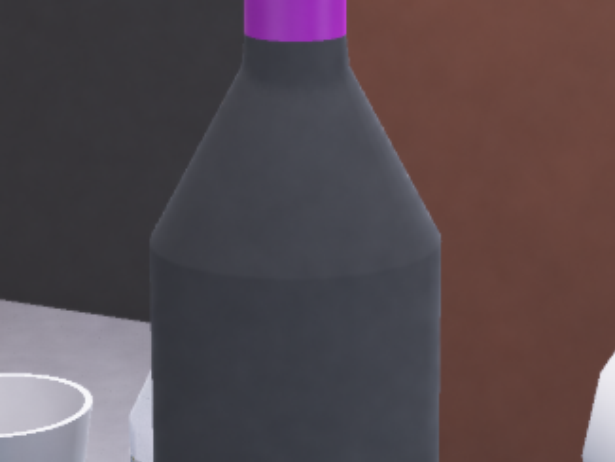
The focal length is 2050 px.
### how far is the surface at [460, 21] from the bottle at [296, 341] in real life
~72 cm

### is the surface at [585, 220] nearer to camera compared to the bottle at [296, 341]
no

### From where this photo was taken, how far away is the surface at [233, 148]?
~59 cm

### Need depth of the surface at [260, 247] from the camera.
~58 cm

